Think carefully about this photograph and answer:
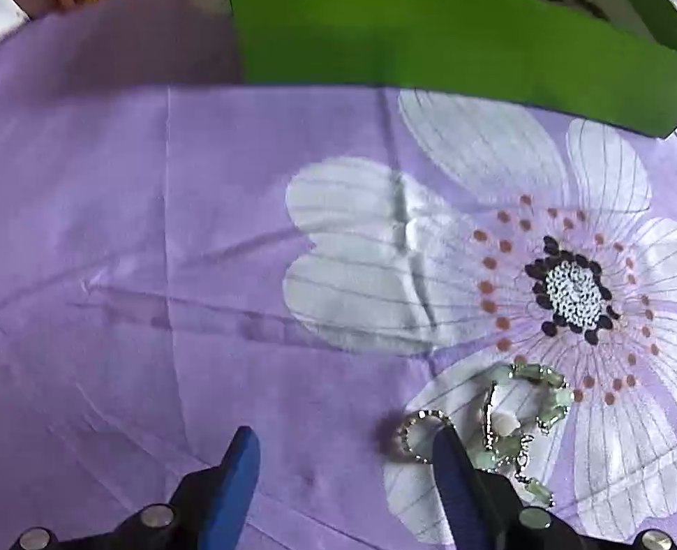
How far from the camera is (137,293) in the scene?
168mm

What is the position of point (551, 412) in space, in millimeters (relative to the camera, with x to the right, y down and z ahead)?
(91, 56, 161)

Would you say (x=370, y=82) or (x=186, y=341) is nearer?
(x=186, y=341)

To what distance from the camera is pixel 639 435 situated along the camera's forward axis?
0.158 metres

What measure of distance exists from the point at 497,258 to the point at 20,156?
0.262 m

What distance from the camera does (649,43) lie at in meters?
0.153

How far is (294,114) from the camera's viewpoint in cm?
20.5

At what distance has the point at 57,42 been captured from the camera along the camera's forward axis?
22.9 cm

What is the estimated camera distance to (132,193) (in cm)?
18.5

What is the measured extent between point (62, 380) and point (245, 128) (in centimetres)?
14.4

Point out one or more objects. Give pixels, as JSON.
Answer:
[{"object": "green bracelet", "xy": [518, 428]}, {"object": "ring", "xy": [417, 435]}]

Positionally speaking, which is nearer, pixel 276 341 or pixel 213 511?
pixel 213 511

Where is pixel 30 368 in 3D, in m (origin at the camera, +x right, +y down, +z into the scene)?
(-0.139, 0.037, 0.154)

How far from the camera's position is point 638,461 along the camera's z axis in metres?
0.153

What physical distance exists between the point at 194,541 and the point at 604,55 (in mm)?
256

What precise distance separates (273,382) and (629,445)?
16.7 centimetres

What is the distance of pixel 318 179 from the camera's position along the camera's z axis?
19.2cm
